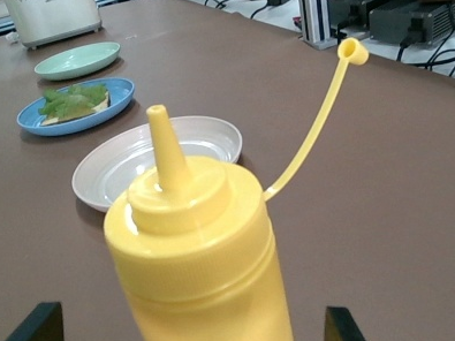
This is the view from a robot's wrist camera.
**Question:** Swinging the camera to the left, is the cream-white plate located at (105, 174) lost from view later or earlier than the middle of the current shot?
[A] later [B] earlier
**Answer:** [A] later

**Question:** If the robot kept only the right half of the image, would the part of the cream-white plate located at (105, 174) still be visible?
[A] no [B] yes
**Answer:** [A] no

